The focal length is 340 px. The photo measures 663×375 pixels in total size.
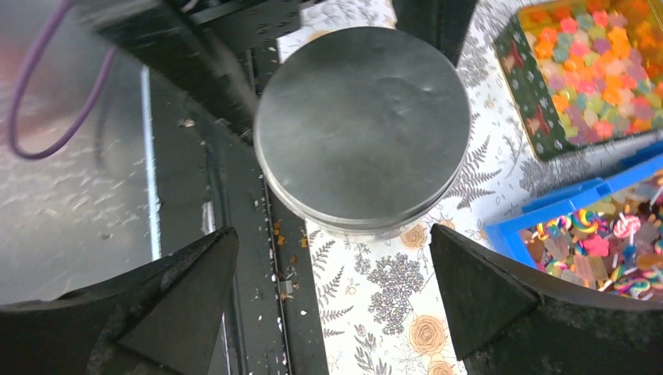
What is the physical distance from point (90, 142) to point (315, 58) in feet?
1.23

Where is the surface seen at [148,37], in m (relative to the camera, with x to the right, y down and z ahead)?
(-0.052, -0.043, 0.094)

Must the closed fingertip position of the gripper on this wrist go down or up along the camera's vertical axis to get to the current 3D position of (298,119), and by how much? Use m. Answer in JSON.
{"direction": "up", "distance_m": 0.046}

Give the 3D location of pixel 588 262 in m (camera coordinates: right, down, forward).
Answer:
(0.259, 0.072, 0.342)

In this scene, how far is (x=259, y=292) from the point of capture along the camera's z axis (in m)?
0.36

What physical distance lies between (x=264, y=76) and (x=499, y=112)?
289mm

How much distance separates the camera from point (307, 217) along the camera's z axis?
125 millimetres

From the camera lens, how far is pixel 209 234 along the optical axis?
12.8 cm

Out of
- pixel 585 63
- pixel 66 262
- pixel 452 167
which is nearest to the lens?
pixel 452 167

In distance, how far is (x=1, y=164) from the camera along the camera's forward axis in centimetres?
38.3

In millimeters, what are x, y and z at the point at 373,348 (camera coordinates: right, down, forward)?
(40, 164, 352)

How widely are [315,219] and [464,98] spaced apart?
7.1 centimetres

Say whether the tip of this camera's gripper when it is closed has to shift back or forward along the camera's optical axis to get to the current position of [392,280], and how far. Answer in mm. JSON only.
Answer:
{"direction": "forward", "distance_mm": 216}

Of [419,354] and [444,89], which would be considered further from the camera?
[419,354]

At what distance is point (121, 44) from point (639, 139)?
50.2 cm

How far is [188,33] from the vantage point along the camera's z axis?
0.324 ft

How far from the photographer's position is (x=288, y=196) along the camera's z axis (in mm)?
124

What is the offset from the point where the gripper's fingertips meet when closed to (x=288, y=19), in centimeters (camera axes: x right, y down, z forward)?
(-2.1, -9.8, 0.6)

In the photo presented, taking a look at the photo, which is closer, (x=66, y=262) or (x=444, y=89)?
(x=444, y=89)

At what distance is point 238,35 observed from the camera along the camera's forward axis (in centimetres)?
15.2

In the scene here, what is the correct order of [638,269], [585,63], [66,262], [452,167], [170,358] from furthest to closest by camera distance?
[585,63] → [66,262] → [638,269] → [452,167] → [170,358]

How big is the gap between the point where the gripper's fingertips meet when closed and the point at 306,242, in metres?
0.24

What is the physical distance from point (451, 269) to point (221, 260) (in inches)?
3.37

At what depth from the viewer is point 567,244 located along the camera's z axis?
35.3 cm

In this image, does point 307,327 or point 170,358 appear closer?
point 170,358

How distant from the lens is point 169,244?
36.6 centimetres

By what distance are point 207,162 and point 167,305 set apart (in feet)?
1.05
